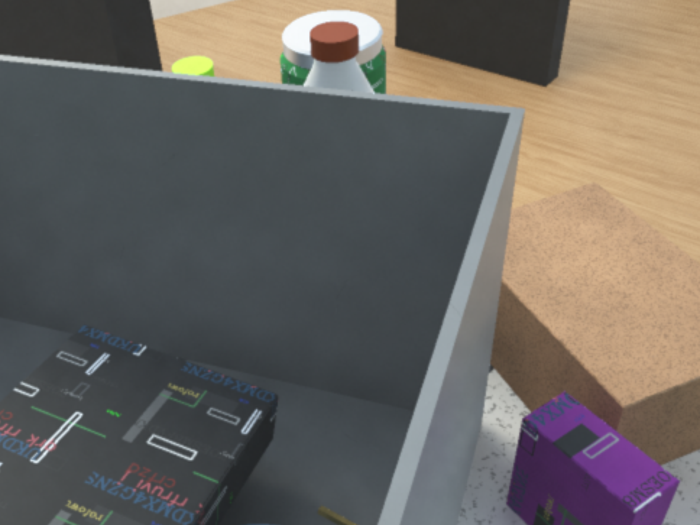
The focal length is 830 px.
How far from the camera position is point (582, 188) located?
0.59 m

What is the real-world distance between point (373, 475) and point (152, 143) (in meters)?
0.23

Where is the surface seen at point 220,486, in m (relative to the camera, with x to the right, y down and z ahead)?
(-0.063, 0.110, 0.398)

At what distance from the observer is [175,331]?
55.3 centimetres

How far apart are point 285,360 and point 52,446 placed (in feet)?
0.58

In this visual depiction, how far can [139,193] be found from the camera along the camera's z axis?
48.1cm

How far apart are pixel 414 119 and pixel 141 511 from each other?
22.3 centimetres

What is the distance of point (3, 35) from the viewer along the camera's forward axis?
7.213ft

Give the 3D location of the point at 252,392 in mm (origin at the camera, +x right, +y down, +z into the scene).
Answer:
(-54, 72, 454)

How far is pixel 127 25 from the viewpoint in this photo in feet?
6.35

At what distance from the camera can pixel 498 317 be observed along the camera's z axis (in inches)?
21.09

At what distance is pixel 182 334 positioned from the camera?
552mm

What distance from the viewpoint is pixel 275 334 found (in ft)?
1.72
